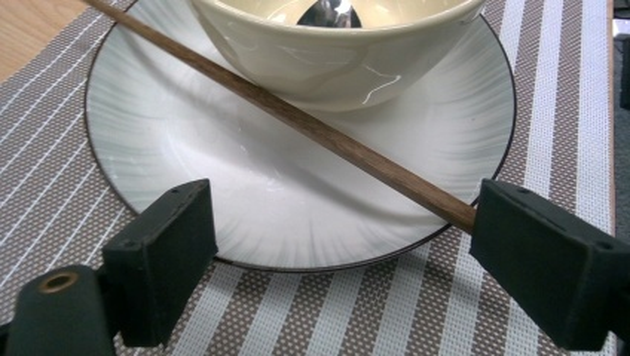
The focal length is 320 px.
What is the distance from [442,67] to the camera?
6.36 inches

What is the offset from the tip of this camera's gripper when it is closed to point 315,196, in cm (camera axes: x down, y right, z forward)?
(0.2, -0.8, 2.5)

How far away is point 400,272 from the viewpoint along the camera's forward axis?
0.130m

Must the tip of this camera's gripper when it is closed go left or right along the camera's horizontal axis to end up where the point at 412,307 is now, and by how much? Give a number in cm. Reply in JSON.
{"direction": "right", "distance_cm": 2.9}

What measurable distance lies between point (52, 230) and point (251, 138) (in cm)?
9.4

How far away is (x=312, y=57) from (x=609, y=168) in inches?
6.08

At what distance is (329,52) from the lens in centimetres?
9.2

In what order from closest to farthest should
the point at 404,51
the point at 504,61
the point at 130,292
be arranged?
the point at 130,292
the point at 404,51
the point at 504,61

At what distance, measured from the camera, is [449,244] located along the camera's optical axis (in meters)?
0.135

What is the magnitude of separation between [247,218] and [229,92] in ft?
0.227

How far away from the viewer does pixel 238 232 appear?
12.2cm

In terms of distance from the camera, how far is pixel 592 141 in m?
0.158

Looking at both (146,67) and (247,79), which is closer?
(247,79)

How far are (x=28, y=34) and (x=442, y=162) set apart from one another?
241mm

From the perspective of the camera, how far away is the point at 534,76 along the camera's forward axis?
177 mm

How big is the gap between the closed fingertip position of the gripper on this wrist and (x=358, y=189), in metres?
0.028

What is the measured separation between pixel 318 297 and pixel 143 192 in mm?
77

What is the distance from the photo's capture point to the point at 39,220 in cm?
13.9

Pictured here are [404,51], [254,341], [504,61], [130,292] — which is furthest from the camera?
[504,61]

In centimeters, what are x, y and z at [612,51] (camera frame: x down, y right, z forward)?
(-7.3, 17.2, 18.5)

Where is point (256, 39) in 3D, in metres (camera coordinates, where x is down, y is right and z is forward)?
(-0.041, -0.017, 0.095)

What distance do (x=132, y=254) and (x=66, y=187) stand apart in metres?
0.118

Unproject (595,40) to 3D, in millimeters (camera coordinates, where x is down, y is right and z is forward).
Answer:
(-80, 165, 189)

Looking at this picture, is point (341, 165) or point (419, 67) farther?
point (341, 165)

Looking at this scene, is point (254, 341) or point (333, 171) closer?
point (254, 341)

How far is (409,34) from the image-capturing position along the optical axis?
8.8 cm

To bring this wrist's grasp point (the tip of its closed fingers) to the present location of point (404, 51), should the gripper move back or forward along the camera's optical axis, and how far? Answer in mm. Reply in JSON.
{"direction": "back", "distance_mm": 17}
